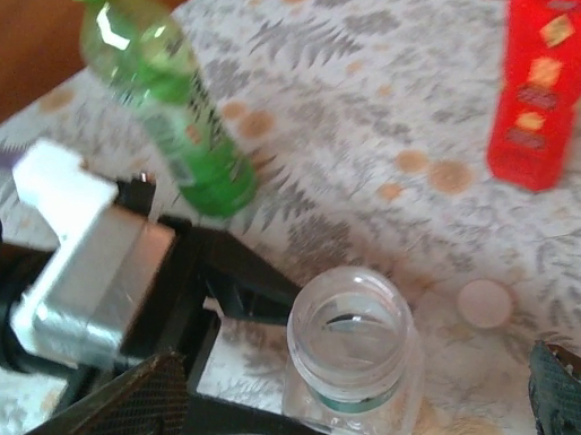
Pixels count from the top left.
Input: Suppose the image is mirrored top-to-bottom; is the white cap at (484, 303) then positioned higher in it than the red bottle at (549, 70)?
Output: yes
Input: If a banner gradually covered the image from the top down, which of the green bottle at (176, 116) or the white cap at (484, 303) would be hidden first?
Output: the green bottle
Input: If the arm swaps the places of the green bottle at (176, 116) and the white cap at (484, 303), which way does the white cap at (484, 303) travel in the image, left or right?
Output: left
Input: Suppose a pointer is wrongly resting on the white cap at (484, 303) instead of the green bottle at (176, 116). To fix it, should it slide right or left in the picture?
Output: left
